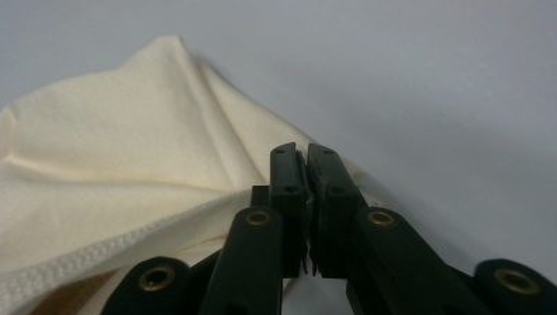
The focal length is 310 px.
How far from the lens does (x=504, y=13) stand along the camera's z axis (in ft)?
0.46

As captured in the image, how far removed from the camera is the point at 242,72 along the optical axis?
146 mm

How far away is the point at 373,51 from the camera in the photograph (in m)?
0.14

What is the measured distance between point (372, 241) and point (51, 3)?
0.25 m

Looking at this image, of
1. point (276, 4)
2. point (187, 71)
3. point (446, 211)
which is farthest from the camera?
point (276, 4)

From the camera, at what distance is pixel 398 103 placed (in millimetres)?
127

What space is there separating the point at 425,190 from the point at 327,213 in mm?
51

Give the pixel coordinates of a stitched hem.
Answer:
[101,258]

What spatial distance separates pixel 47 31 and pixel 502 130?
24.8cm

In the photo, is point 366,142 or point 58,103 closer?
point 366,142

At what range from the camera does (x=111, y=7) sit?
187mm

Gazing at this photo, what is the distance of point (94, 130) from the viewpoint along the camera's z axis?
0.14m

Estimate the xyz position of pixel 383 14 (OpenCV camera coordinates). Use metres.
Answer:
(0.052, -0.071, 0.151)

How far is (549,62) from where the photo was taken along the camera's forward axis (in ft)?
0.42

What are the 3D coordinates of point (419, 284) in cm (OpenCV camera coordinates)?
(2.4, 2.2, 5.3)

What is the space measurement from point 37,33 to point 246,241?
0.21 metres

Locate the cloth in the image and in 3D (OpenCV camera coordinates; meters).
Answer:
(116, 155), at (-0.071, -0.001, 0.131)

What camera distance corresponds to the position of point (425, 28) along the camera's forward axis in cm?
14.4

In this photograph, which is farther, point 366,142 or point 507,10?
point 507,10

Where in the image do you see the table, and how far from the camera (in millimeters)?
(429,71), 133 millimeters
